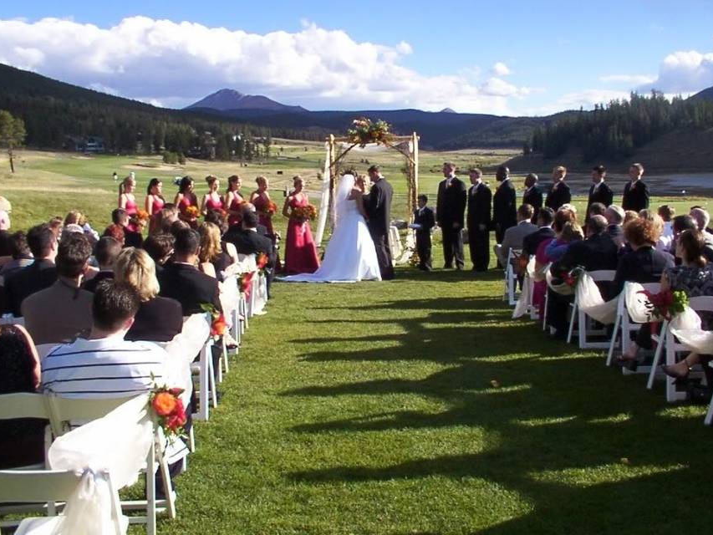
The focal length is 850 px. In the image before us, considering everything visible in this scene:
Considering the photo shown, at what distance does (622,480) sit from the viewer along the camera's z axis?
5.52 m

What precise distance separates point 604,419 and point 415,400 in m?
1.64

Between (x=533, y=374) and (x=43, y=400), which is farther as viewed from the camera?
(x=533, y=374)

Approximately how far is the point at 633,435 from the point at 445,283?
8870 millimetres

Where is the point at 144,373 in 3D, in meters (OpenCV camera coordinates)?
(-1.13, 0.57, 4.56)

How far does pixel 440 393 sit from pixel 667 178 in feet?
219

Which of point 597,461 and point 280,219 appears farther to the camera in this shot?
point 280,219

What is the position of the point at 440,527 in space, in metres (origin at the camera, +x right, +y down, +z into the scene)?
(0.48, 1.50, 4.90)

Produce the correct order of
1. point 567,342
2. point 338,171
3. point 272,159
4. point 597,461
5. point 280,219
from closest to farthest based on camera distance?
point 597,461
point 567,342
point 338,171
point 280,219
point 272,159

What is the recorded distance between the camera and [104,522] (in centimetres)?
333

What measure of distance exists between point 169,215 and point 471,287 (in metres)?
6.23

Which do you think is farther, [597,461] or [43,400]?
[597,461]

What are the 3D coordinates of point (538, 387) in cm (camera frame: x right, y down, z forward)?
(170, 112, 789)

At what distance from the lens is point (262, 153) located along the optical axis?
78.8 meters

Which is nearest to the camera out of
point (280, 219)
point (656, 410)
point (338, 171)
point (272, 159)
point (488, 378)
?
point (656, 410)

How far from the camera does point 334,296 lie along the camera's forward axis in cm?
1397

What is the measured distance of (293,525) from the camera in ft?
16.3

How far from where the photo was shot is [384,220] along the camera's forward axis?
644 inches

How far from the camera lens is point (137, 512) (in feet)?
17.2

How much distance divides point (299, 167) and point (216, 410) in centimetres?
6446

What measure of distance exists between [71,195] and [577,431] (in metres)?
26.8

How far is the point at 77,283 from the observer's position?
6.07 m

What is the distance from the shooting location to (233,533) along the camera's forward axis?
4.87 m
